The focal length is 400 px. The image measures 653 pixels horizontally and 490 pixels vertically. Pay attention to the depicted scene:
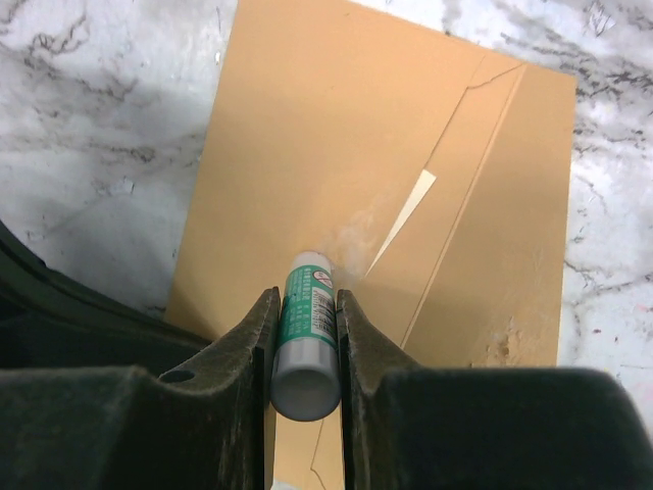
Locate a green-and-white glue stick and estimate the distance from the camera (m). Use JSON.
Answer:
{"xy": [307, 327], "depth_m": 0.119}

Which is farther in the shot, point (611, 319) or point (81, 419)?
point (611, 319)

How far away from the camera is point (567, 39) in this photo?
0.145 meters

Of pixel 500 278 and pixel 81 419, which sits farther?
pixel 500 278

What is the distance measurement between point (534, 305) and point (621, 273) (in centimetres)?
3.7

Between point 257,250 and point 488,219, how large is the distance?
99 mm

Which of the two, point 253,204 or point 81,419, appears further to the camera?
point 253,204

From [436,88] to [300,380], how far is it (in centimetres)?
11.8

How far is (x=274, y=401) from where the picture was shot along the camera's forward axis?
10.8 cm

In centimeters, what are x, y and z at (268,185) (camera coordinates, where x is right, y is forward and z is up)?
(-2.6, 17.0, 2.7)

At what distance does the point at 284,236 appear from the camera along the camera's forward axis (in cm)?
17.5

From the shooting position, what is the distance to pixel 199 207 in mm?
178

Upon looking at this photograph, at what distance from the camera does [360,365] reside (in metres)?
0.080

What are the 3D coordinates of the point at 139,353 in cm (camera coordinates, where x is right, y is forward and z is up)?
(-7.6, 15.8, -4.2)

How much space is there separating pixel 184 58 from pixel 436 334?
0.158 metres

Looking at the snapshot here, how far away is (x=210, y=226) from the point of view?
0.179 m

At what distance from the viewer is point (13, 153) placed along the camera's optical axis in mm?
183

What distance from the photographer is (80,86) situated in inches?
6.76
